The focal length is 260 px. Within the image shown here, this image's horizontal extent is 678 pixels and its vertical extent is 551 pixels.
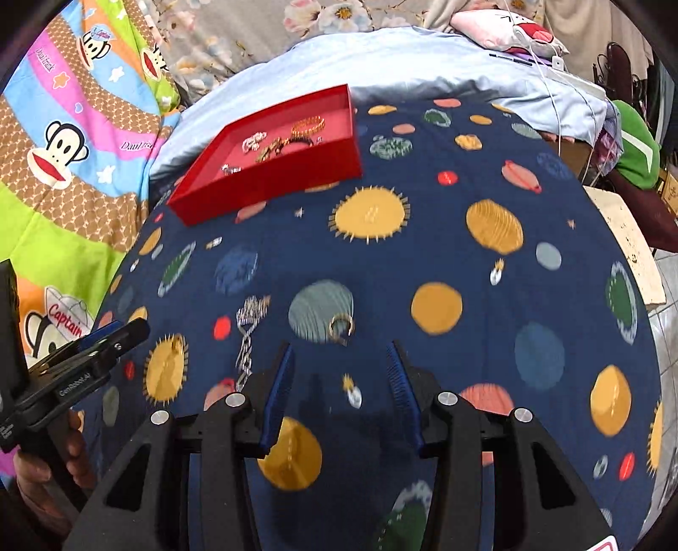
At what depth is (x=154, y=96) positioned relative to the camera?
558mm

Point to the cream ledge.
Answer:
(632,249)

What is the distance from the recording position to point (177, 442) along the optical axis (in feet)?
0.20

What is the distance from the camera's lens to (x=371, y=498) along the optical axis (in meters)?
0.11

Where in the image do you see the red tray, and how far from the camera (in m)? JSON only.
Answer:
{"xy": [271, 177], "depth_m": 0.251}

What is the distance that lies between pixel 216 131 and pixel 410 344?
0.53 m

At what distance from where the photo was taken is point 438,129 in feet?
0.93

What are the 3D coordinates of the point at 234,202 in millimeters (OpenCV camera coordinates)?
(-123, -96, 277)

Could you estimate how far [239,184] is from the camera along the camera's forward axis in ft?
0.84

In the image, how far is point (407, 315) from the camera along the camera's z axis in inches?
6.55

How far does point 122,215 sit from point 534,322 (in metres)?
0.69

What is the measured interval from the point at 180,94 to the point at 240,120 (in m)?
0.84

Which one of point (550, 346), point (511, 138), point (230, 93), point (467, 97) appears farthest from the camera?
point (230, 93)

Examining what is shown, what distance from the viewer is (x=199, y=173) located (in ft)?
1.08

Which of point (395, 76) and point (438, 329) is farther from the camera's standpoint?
point (395, 76)

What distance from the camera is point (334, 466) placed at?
0.13m

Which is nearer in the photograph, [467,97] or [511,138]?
[511,138]

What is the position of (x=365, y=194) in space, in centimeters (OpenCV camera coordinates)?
(2.3, -8.7, 23.9)

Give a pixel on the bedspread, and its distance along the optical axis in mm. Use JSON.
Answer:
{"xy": [466, 317], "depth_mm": 154}

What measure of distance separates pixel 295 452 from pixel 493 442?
0.12 meters
